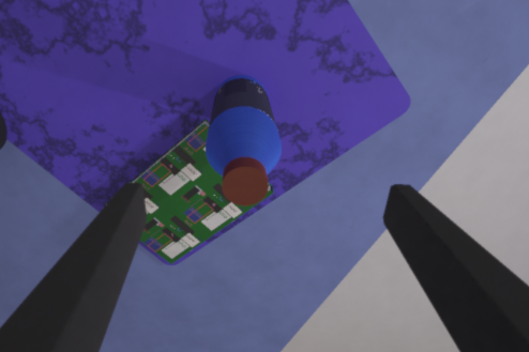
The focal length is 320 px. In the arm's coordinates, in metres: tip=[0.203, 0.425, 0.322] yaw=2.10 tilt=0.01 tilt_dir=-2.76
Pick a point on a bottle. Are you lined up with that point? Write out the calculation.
Bottle: at (243, 139)
Spot straight below the gripper: (245, 53)
Gap right in the picture ≈ -0.004 m
Gap up in the picture ≈ -0.034 m
Picture right, in the arm's axes = (cos(yaw), sin(yaw)) = (cos(2.10), sin(2.10)) = (-0.505, 0.863)
Picture up, in the arm's axes = (-sin(yaw), cos(yaw)) = (-0.863, -0.505)
Move = gap right * picture right + gap up * picture up = -0.004 * (-0.505, 0.863) + (-0.034) * (-0.863, -0.505) = (0.031, 0.014) m
Target = tip + move = (0.203, 0.425) + (0.031, 0.014) = (0.234, 0.439) m
Distance to move = sqrt(0.031^2 + 0.014^2) = 0.034 m
Lined up (within 0.02 m)? 0.034 >= 0.02, so no
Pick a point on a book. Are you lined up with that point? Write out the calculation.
Book: at (185, 198)
Spot straight below the gripper: (245, 53)
Gap right in the picture ≈ -0.070 m
Gap up in the picture ≈ -0.176 m
Picture right, in the arm's axes = (cos(yaw), sin(yaw)) = (cos(2.10), sin(2.10)) = (-0.505, 0.863)
Picture up, in the arm's axes = (-sin(yaw), cos(yaw)) = (-0.863, -0.505)
Move = gap right * picture right + gap up * picture up = -0.070 * (-0.505, 0.863) + (-0.176) * (-0.863, -0.505) = (0.187, 0.028) m
Target = tip + move = (0.203, 0.425) + (0.187, 0.028) = (0.390, 0.453) m
Distance to move = sqrt(0.187^2 + 0.028^2) = 0.189 m
Lined up (within 0.02 m)? 0.189 >= 0.02, so no
